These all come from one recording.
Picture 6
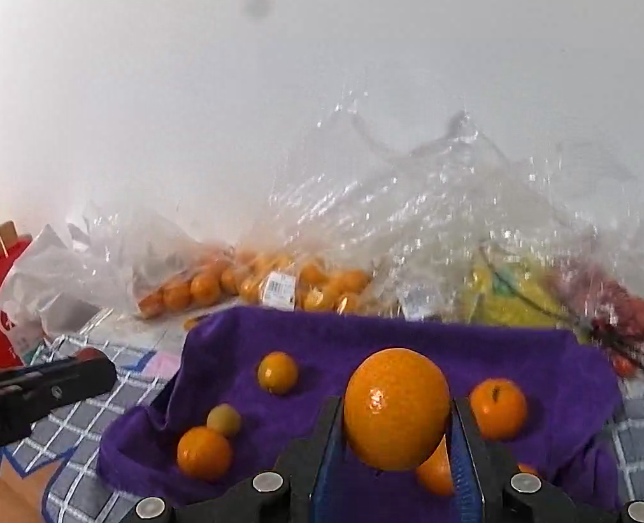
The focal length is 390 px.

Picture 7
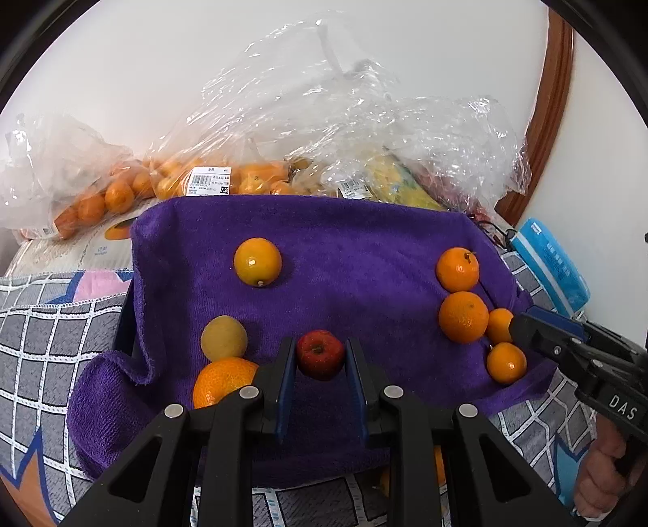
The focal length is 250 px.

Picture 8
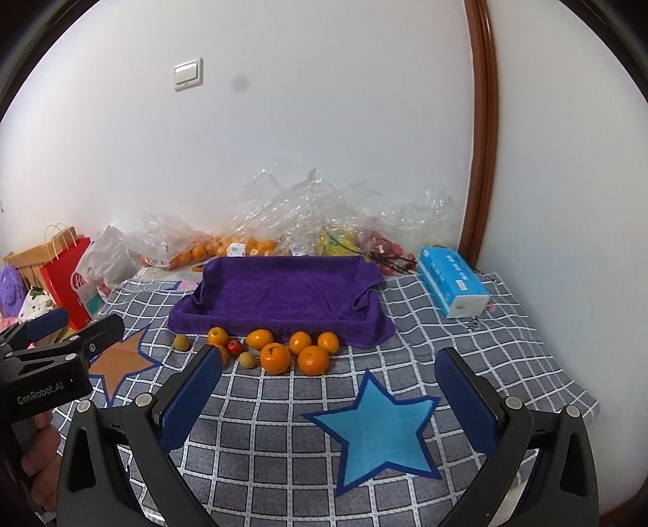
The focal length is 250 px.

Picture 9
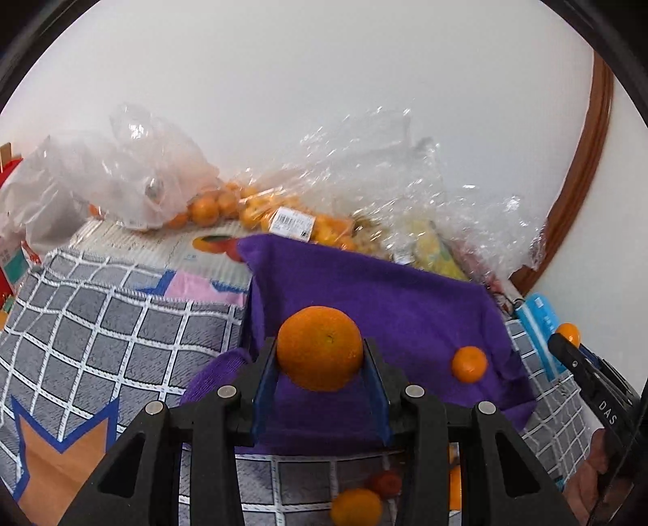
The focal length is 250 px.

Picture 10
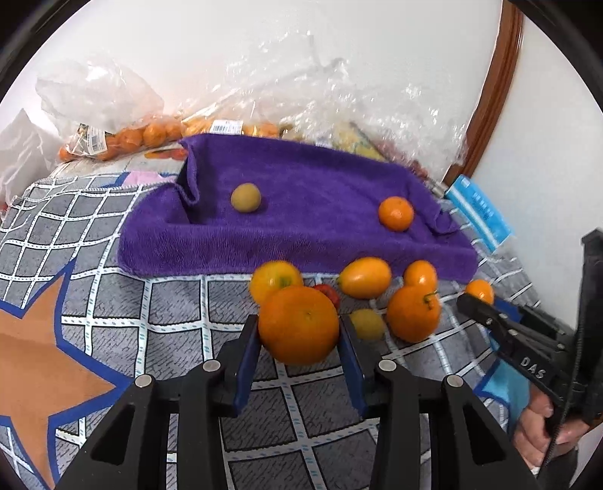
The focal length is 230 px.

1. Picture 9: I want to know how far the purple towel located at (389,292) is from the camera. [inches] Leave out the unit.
11.8
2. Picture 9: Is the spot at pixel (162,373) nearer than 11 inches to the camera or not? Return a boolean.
True
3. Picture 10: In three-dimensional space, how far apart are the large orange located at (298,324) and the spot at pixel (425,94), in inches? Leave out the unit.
15.2
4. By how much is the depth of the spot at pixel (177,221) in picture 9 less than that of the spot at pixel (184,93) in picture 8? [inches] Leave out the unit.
6.7
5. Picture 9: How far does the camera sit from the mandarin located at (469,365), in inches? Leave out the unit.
8.5
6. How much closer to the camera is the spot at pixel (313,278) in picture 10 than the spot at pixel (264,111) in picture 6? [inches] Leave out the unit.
11.4
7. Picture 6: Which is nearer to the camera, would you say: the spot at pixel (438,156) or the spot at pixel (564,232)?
spot at pixel (564,232)
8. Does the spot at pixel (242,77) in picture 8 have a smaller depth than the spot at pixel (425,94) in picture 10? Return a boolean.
False
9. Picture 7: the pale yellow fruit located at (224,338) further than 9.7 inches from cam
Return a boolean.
False
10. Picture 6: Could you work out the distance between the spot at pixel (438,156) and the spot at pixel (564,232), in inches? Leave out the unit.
6.1
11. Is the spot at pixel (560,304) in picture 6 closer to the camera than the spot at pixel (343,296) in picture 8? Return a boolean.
True
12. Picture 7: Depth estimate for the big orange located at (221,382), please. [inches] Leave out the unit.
3.8
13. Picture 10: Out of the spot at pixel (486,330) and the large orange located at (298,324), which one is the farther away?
spot at pixel (486,330)
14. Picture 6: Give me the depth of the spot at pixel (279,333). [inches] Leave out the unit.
14.6
